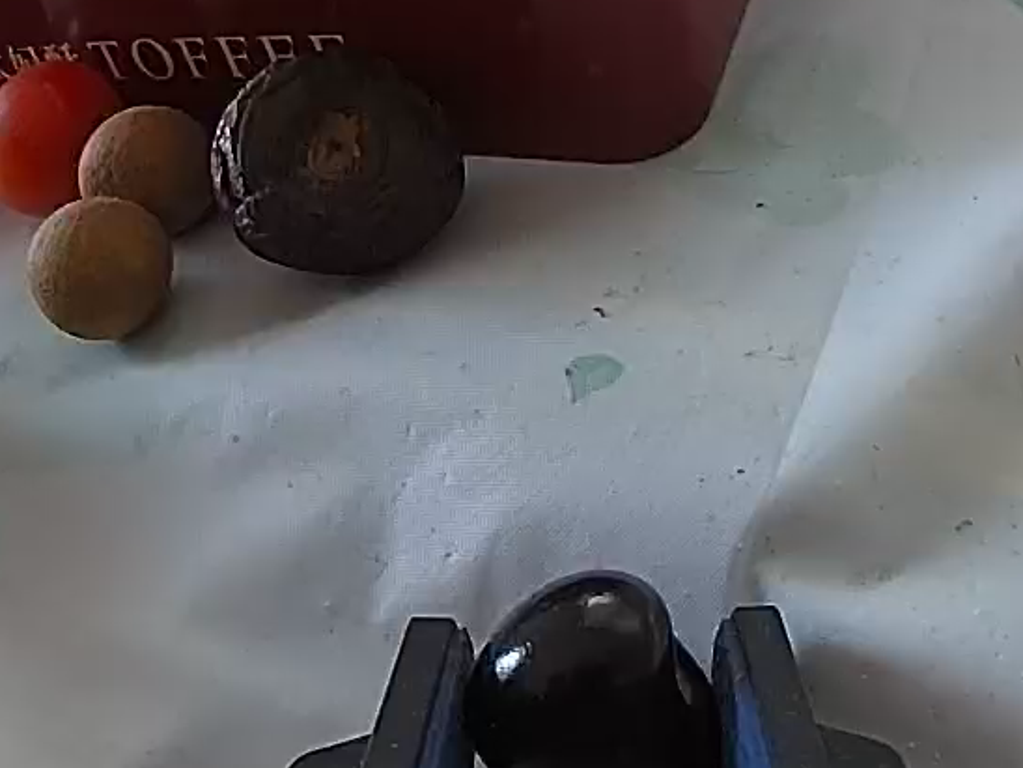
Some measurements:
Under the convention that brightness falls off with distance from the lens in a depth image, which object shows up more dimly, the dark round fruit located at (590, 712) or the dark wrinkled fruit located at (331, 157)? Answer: the dark wrinkled fruit
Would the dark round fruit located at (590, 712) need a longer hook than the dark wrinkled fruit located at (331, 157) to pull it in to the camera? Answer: no
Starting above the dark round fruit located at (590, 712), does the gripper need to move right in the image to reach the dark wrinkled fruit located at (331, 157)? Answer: no
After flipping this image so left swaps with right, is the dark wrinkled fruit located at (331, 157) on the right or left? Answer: right
